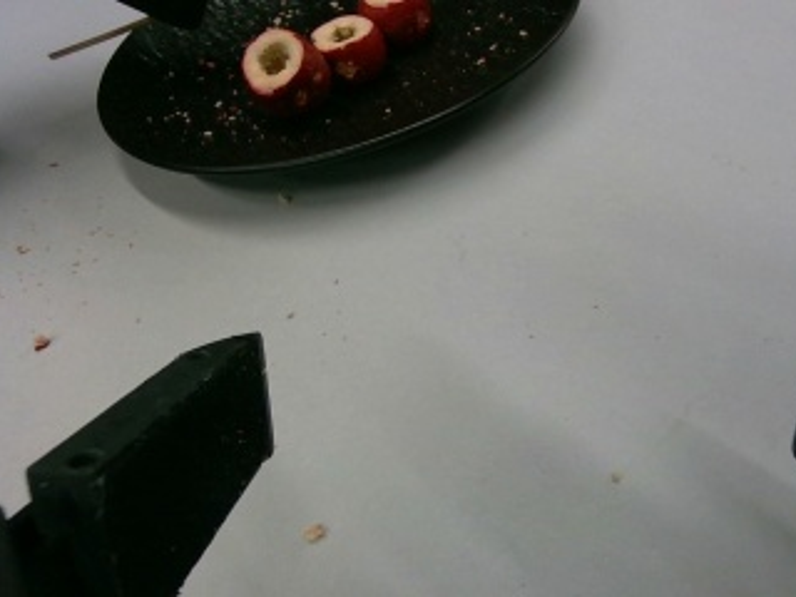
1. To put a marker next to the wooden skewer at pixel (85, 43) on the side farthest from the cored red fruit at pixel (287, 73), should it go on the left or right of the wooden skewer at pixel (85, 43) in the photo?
Left.
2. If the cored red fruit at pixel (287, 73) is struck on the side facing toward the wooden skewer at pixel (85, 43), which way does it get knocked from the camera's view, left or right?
Right.
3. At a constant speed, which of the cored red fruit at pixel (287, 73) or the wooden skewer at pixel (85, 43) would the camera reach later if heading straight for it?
The wooden skewer.
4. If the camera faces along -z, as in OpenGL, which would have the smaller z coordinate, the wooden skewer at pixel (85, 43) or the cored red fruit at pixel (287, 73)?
The wooden skewer.
